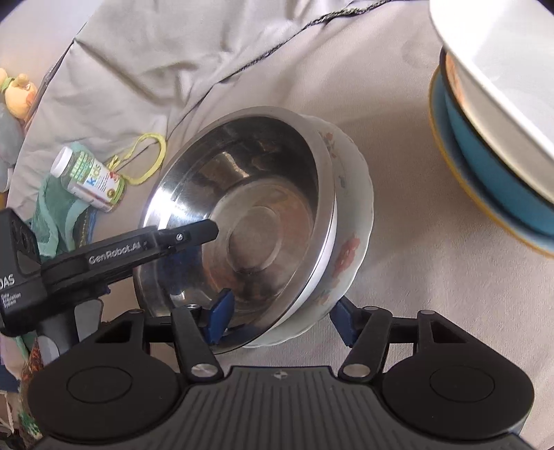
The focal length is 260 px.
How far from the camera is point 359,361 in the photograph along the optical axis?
61 mm

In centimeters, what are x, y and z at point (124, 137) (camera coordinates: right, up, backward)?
(-35.8, 22.1, -48.0)

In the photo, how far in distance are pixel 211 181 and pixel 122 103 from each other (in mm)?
419

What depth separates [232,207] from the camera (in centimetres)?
18.8

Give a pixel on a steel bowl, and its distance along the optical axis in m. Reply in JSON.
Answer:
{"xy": [242, 214], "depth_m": 0.183}

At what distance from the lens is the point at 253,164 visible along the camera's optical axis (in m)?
0.177

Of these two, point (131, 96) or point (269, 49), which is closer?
point (269, 49)

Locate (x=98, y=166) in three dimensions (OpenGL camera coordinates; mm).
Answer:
(-343, 127, -383)

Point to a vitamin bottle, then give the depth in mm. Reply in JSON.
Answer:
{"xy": [88, 180], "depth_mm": 365}

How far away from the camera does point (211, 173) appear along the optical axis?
0.188m

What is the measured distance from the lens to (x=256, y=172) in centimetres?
17.9

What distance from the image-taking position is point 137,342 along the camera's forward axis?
6.4 cm

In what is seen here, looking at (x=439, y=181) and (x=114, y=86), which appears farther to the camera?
(x=114, y=86)

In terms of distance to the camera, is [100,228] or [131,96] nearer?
[131,96]

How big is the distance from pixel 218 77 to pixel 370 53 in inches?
9.89

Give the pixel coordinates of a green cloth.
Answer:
(55,211)

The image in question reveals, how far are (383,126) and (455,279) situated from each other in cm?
13.5

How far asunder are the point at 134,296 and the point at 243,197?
0.258 meters

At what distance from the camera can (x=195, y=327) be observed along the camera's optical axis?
0.252 feet

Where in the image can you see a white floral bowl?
(349, 221)

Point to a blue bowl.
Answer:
(502, 180)

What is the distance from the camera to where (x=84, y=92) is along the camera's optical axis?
0.348 m
